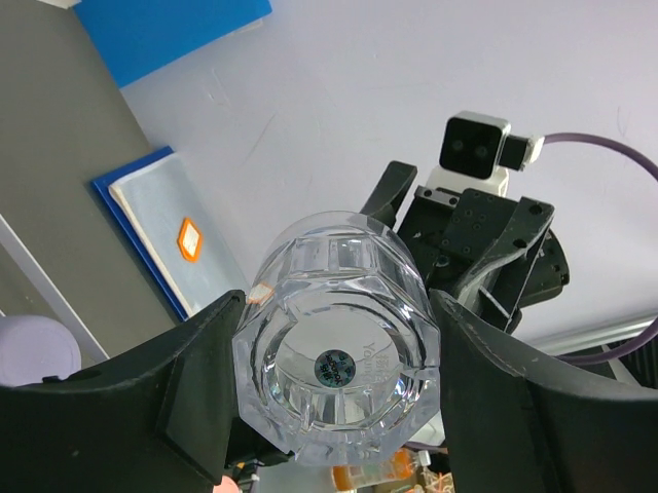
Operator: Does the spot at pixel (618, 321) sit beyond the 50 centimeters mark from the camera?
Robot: yes
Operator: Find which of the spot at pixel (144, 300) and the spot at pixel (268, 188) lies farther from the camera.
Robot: spot at pixel (268, 188)
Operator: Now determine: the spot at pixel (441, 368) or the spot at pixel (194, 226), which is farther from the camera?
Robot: spot at pixel (194, 226)
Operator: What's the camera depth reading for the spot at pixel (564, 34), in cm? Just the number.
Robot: 60.5
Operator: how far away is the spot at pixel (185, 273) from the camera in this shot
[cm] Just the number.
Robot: 62.5
